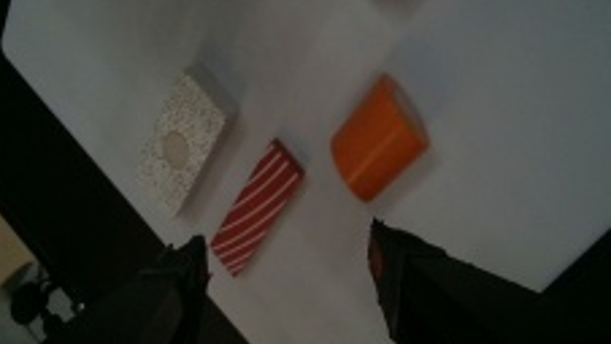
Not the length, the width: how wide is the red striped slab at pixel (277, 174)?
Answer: To fit around the red striped slab at pixel (277, 174), the fingers should spread 0.027m.
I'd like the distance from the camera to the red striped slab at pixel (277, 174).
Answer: The red striped slab at pixel (277, 174) is at a depth of 0.271m.
